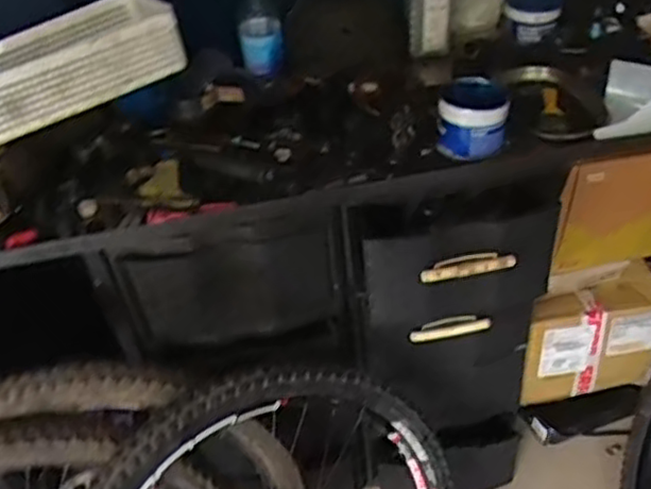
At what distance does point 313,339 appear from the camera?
119.3 centimetres

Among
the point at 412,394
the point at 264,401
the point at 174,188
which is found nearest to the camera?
the point at 174,188

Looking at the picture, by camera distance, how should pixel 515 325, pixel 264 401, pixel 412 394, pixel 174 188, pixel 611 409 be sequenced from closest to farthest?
pixel 174 188
pixel 264 401
pixel 515 325
pixel 412 394
pixel 611 409

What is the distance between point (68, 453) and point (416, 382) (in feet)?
2.123

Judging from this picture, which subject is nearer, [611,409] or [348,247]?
[348,247]

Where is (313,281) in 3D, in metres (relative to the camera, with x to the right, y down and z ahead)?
(-0.018, 0.058, 1.126)

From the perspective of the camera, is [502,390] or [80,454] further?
[502,390]

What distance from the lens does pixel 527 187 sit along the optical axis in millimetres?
1170

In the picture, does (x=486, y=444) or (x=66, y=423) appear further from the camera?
(x=486, y=444)

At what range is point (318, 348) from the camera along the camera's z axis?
1204mm

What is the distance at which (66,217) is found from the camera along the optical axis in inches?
39.45

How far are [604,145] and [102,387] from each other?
84.7 centimetres

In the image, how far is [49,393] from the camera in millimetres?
1037

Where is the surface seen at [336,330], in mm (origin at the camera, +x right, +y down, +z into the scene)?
(18, 143, 1183)

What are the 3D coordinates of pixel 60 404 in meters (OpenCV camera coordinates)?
(-0.386, 0.233, 1.048)

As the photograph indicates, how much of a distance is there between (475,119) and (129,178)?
1.676 feet

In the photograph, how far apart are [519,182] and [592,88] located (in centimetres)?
19.6

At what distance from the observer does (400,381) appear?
1369mm

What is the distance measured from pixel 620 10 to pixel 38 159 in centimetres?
107.9

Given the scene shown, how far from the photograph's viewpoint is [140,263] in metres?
1.051

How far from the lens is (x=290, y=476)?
47.80 inches

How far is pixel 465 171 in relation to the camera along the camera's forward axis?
109.6 centimetres

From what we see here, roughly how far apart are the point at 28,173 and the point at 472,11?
2.723ft
